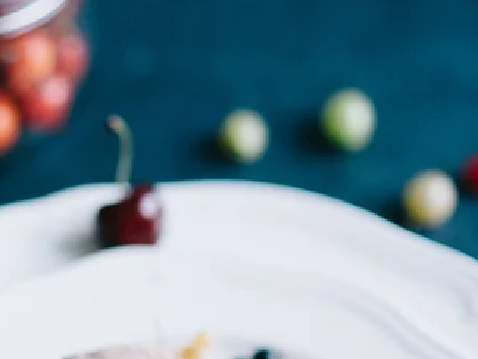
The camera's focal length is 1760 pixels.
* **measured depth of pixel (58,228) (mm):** 624
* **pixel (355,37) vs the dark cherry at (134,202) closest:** dark cherry at (134,202)
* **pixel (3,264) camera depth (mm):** 611
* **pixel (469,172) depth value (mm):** 663
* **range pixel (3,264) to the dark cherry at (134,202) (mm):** 50
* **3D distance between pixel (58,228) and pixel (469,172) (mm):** 160
